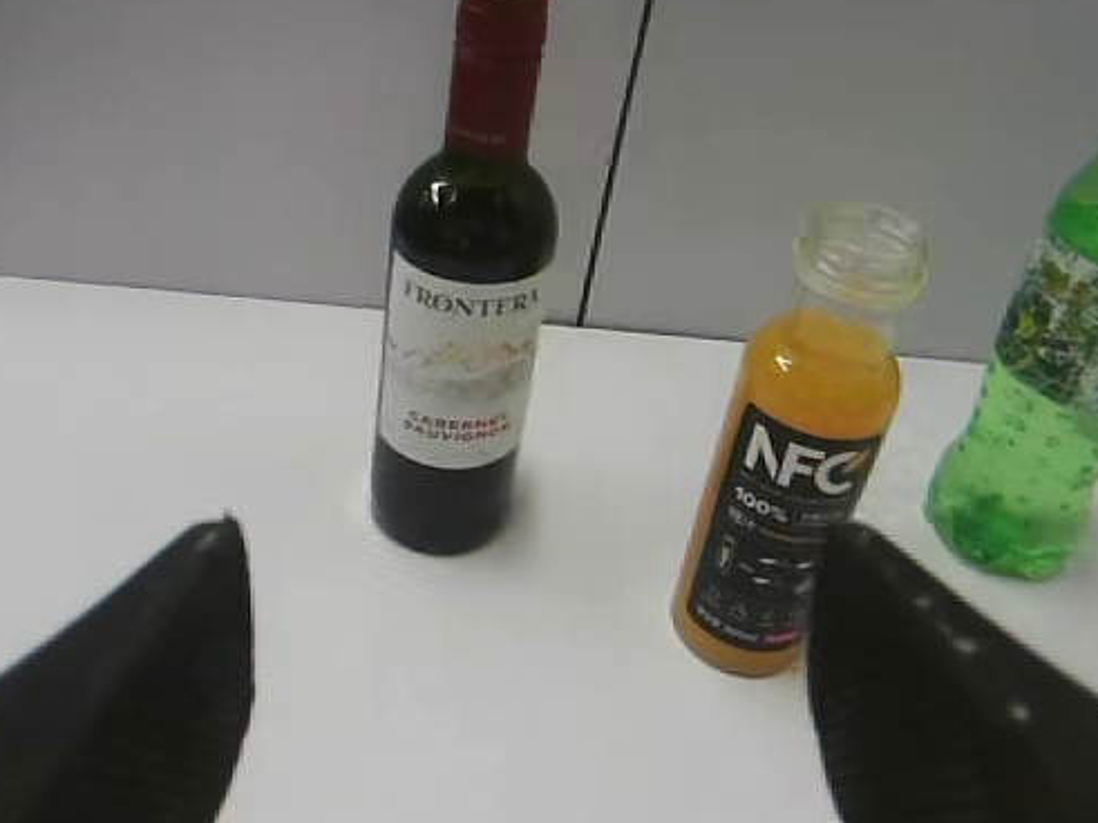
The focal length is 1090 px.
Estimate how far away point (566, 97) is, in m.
0.55
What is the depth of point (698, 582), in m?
0.41
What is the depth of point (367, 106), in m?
0.56
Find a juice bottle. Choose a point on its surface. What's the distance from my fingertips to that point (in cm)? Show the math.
Where the fingertips would meet: at (532, 608), depth: about 12.0 cm
Juice bottle: at (815, 390), depth: about 35.4 cm
Forward = object depth - fingertip depth = 35.4 - 12.0 = 23.4 cm
Right of the fingertips: about 9.5 cm
Down from the fingertips: about -0.7 cm
Distance = sqrt(forward^2 + right^2 + down^2) = sqrt(23.4^2 + 9.5^2 + (-0.7)^2) = 25.3 cm
